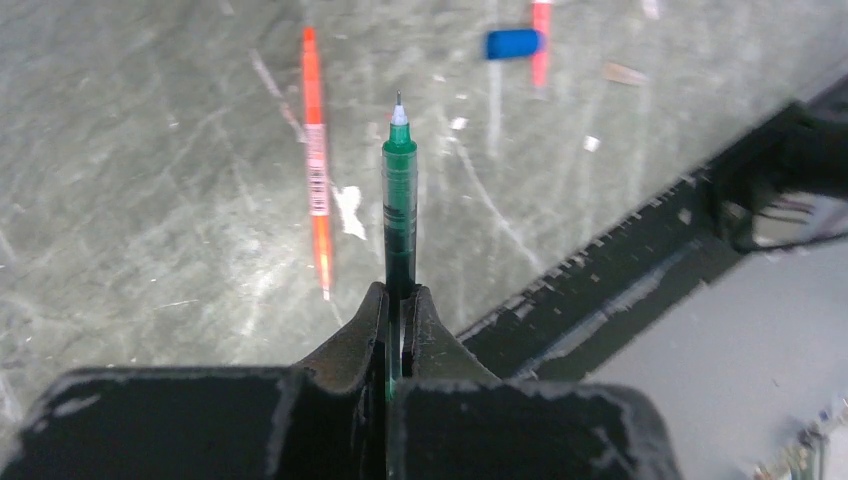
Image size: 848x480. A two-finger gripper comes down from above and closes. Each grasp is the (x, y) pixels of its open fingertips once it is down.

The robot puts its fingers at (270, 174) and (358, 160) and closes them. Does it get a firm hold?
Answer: Yes

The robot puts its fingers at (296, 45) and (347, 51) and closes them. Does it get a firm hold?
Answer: No

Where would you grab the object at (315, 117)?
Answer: [[285, 162], [344, 159]]

